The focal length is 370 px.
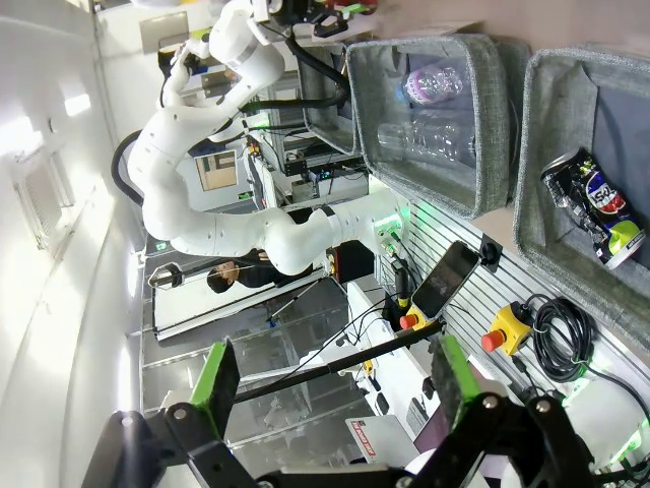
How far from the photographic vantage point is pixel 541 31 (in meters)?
0.308

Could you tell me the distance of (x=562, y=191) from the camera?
306mm

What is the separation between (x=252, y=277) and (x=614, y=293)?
8.974 feet

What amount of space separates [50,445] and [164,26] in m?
5.327

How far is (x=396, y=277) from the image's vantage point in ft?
3.478

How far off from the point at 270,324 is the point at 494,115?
12.268 ft

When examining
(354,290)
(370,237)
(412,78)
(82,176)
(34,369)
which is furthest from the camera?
(82,176)

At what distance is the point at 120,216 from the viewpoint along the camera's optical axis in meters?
4.315

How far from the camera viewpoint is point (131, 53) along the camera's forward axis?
4278 mm

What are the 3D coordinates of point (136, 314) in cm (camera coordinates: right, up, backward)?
(-211.5, -71.5, -370.1)

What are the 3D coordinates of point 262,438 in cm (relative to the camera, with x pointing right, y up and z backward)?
(-52.8, -157.8, -278.0)

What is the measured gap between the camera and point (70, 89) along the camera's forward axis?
3.079 metres

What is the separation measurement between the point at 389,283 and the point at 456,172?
2.256 feet

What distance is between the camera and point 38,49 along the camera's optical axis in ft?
7.395

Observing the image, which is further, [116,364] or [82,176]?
[82,176]

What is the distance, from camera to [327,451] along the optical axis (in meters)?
2.720

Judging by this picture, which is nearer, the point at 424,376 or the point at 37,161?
the point at 424,376

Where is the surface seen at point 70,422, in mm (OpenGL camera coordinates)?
(-1628, -1096, -1754)

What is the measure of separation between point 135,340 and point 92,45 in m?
4.162

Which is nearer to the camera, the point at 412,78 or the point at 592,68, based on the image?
the point at 592,68

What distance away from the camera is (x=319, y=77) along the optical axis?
0.841m

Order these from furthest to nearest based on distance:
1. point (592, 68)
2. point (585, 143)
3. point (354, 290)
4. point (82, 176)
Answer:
point (82, 176) > point (354, 290) > point (585, 143) > point (592, 68)

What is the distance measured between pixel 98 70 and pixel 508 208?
18.750ft
